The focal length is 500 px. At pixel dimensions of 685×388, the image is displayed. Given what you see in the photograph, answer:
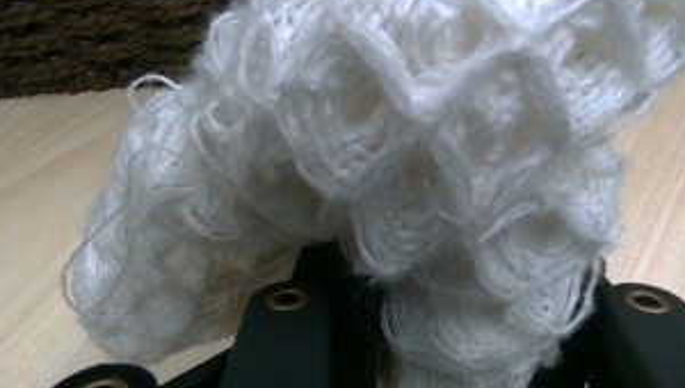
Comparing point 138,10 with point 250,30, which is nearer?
point 250,30

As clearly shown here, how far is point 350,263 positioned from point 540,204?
0.026 meters

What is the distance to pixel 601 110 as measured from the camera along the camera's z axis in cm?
5.5

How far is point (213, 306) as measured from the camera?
8.9cm

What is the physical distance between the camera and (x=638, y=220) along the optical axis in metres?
0.164

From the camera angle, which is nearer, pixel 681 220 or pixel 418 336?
pixel 418 336

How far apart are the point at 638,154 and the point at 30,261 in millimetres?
211

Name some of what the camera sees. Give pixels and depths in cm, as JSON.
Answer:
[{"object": "cloth", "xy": [423, 119], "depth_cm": 5.4}]

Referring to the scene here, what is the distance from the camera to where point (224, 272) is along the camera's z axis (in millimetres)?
85

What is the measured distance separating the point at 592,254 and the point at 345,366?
4.1 centimetres

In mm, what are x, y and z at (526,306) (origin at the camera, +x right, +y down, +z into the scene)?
(25, 15, 65)

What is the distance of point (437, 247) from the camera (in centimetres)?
6.1

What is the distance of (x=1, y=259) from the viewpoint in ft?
0.531

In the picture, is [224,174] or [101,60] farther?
[101,60]

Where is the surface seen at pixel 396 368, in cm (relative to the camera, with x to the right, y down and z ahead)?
(0.8, 2.7, 7.5)

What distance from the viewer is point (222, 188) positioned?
0.072 metres

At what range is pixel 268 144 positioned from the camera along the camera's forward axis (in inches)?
2.53

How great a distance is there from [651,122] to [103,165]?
0.205 meters
